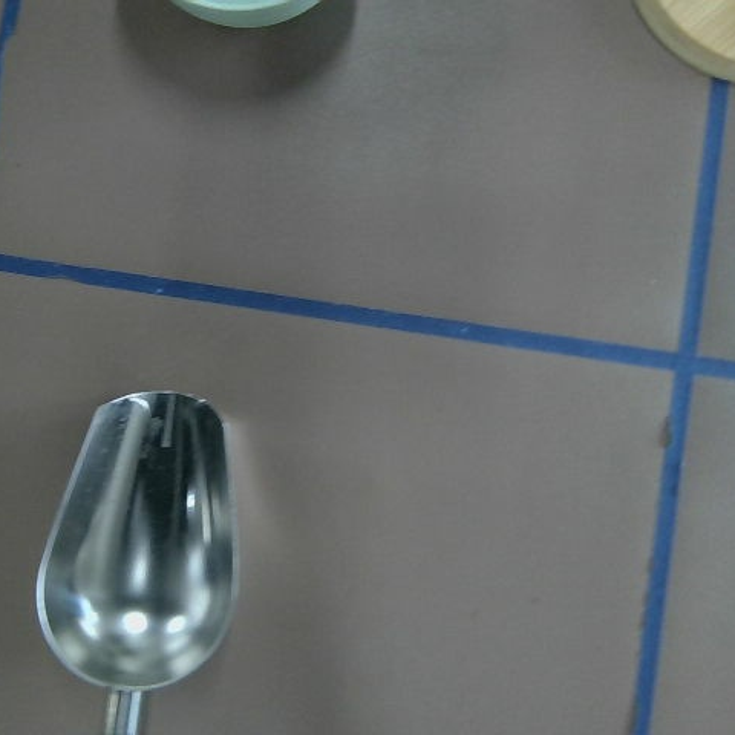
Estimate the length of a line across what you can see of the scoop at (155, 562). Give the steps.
Real size ≈ 10.1 cm
Edge pixels: (40, 562), (238, 562)
Size in pixels = 238 − 40 = 198 px
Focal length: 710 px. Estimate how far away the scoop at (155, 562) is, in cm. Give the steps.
Depth = focal length × real size ÷ size in pixels = 710 × 10.1 ÷ 198 = 36.2 cm
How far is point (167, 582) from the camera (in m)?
0.36
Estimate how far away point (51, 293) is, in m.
0.40
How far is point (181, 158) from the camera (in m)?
0.40
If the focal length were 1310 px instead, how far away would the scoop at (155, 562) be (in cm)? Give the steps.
Depth = focal length × real size ÷ size in pixels = 1310 × 10.1 ÷ 198 = 66.8 cm
